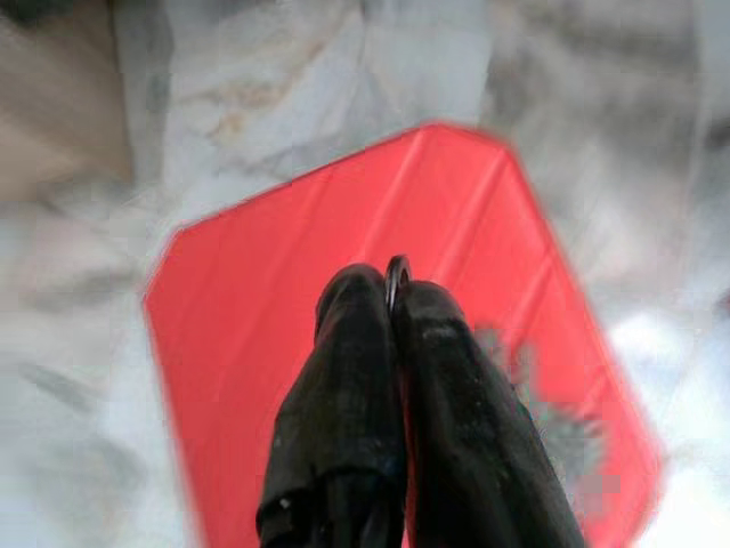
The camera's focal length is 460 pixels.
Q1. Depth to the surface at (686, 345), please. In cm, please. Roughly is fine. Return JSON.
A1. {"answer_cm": 60}

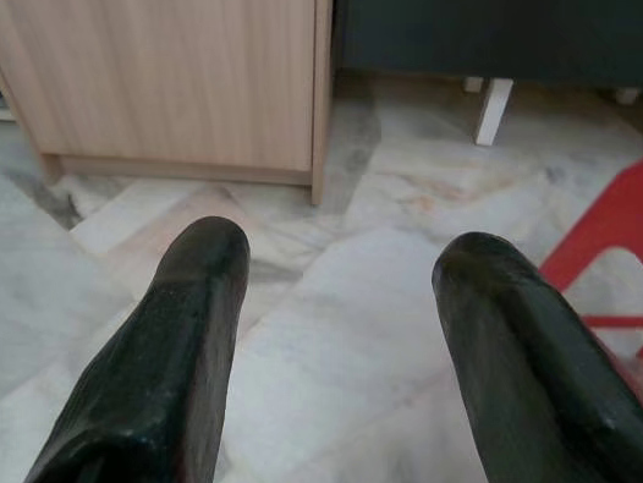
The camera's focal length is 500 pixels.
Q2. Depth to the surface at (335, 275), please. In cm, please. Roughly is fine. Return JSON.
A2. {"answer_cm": 88}

